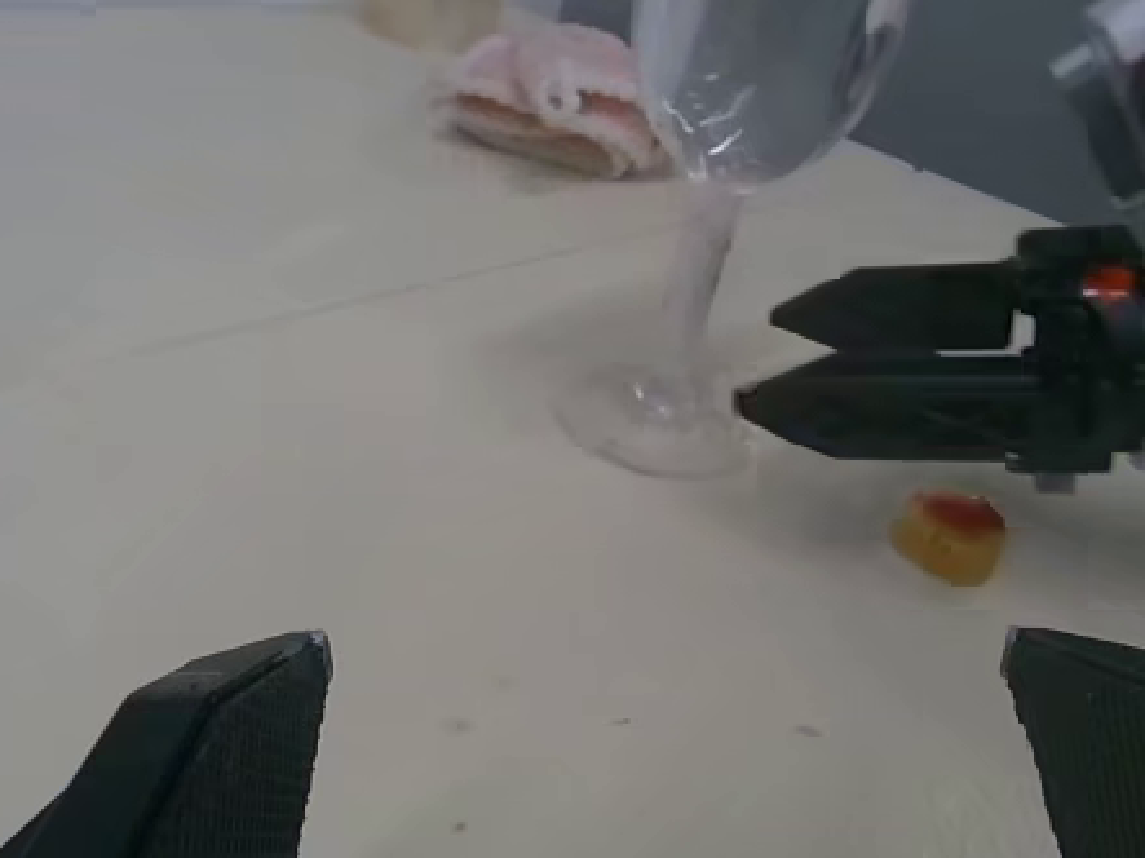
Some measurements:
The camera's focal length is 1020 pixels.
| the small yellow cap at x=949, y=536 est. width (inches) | 1.2 |
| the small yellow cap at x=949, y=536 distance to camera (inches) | 11.5 |
